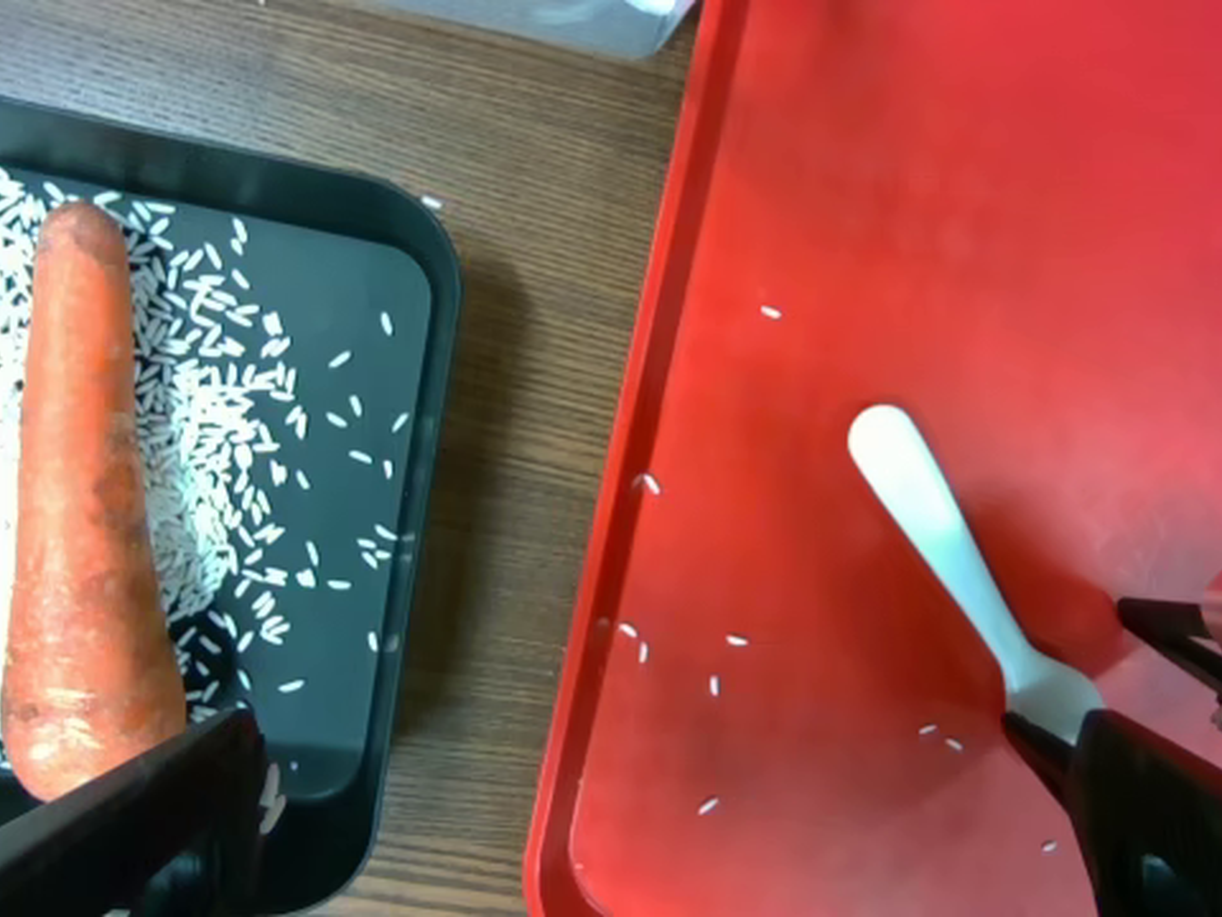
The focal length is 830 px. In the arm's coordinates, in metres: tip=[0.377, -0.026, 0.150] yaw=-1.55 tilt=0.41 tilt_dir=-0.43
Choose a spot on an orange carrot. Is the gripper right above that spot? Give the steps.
Orange carrot: pixel (90, 678)
Where the gripper would land: (574, 523)
Offset right in the image ≈ -0.119 m
Offset up in the image ≈ -0.029 m
Image right, in the arm's axes = (cos(yaw), sin(yaw)) = (cos(-1.55), sin(-1.55)) = (0.021, -1.000)
Image up, in the arm's axes = (-sin(yaw), cos(yaw)) = (1.000, 0.021)
Move = offset right × image right + offset up × image up = -0.119 × (0.021, -1.000) + (-0.029) × (1.000, 0.021) = (-0.031, 0.118) m
Goal = tip + move = (0.377, -0.026) + (-0.031, 0.118) = (0.346, 0.092) m
Distance to move = √((-0.031)² + 0.118²) = 0.122 m
Lined up (within 0.02 m)? 0.122 ≥ 0.02, so no
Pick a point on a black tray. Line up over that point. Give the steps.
Black tray: pixel (350, 233)
Where the gripper would land: (574, 523)
Offset right in the image ≈ -0.062 m
Offset up in the image ≈ 0.083 m
Image right, in the arm's axes = (cos(yaw), sin(yaw)) = (cos(-1.55), sin(-1.55)) = (0.021, -1.000)
Image up, in the arm's axes = (-sin(yaw), cos(yaw)) = (1.000, 0.021)
Move = offset right × image right + offset up × image up = -0.062 × (0.021, -1.000) + 0.083 × (1.000, 0.021) = (0.082, 0.064) m
Goal = tip + move = (0.377, -0.026) + (0.082, 0.064) = (0.459, 0.038) m
Distance to move = √(0.082² + 0.064²) = 0.104 m
Lined up already (within 0.02 m)? 0.104 ≥ 0.02, so no
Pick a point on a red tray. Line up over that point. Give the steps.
Red tray: pixel (1101, 217)
Where the gripper would land: (574, 523)
Offset right in the image ≈ 0.175 m
Offset up in the image ≈ 0.100 m
Image right, in the arm's axes = (cos(yaw), sin(yaw)) = (cos(-1.55), sin(-1.55)) = (0.021, -1.000)
Image up, in the arm's axes = (-sin(yaw), cos(yaw)) = (1.000, 0.021)
Move = offset right × image right + offset up × image up = 0.175 × (0.021, -1.000) + 0.100 × (1.000, 0.021) = (0.104, -0.173) m
Goal = tip + move = (0.377, -0.026) + (0.104, -0.173) = (0.481, -0.199) m
Distance to move = √(0.104² + (-0.173)²) = 0.202 m
Lined up already (within 0.02 m)? 0.202 ≥ 0.02, so no
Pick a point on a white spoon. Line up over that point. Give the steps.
White spoon: pixel (1050, 691)
Where the gripper would land: (574, 523)
Offset right in the image ≈ 0.163 m
Offset up in the image ≈ -0.061 m
Image right, in the arm's axes = (cos(yaw), sin(yaw)) = (cos(-1.55), sin(-1.55)) = (0.021, -1.000)
Image up, in the arm's axes = (-sin(yaw), cos(yaw)) = (1.000, 0.021)
Move = offset right × image right + offset up × image up = 0.163 × (0.021, -1.000) + (-0.061) × (1.000, 0.021) = (-0.058, -0.164) m
Goal = tip + move = (0.377, -0.026) + (-0.058, -0.164) = (0.319, -0.190) m
Distance to move = √((-0.058)² + (-0.164)²) = 0.174 m
Lined up already (within 0.02 m)? 0.174 ≥ 0.02, so no
